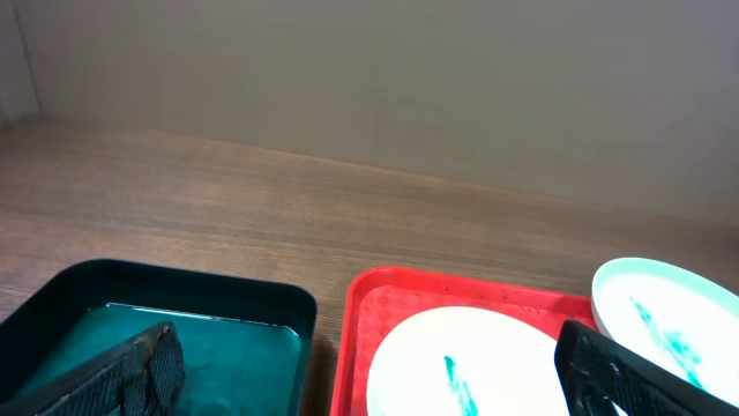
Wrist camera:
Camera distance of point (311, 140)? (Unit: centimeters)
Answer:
That's 60.8 cm.
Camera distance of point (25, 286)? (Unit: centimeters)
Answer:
That's 30.0 cm.
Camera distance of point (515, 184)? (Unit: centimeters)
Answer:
That's 63.0 cm.
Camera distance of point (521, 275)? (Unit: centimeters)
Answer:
That's 42.6 cm.
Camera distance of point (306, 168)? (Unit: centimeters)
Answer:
That's 57.6 cm.
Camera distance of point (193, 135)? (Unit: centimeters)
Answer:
That's 60.9 cm.
